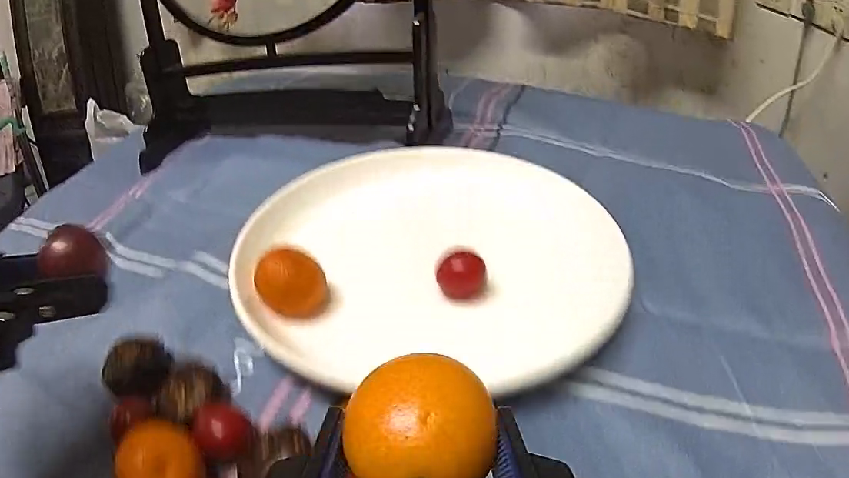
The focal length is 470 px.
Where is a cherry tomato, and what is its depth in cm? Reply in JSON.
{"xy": [463, 272], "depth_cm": 27.8}
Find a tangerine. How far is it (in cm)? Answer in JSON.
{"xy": [420, 417], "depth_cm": 9.9}
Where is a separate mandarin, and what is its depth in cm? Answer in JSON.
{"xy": [159, 466], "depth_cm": 17.8}
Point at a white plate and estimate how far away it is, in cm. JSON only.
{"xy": [377, 219], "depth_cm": 36.4}
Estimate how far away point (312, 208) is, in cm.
36.0
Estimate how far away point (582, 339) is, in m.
0.233
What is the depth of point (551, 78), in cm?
100.7
